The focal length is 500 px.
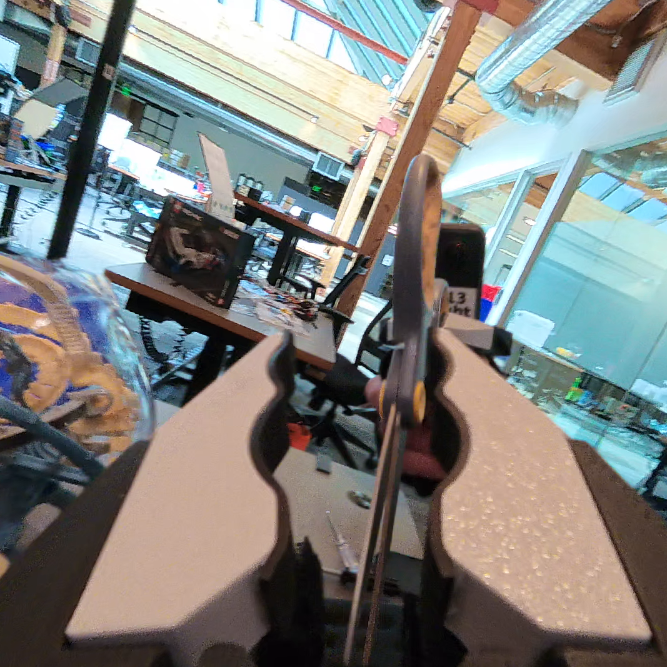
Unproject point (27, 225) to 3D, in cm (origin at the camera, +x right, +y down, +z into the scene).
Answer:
(-245.6, -82.4, 434.8)

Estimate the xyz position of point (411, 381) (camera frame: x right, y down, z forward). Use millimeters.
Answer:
(27, 17, 167)

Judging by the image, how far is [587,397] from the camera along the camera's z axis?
3.831 meters

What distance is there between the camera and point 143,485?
3.25 inches

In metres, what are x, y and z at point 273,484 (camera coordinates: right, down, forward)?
(-0.010, 0.026, 0.085)

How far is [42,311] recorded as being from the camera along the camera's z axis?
238 mm

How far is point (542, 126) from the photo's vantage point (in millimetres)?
5039

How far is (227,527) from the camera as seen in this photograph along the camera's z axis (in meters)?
0.074

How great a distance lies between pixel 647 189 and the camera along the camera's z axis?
3.144 metres

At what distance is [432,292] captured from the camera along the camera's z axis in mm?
198

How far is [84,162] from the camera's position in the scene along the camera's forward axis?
1.388 m

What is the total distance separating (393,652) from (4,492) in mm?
247

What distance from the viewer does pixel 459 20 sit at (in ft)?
12.586
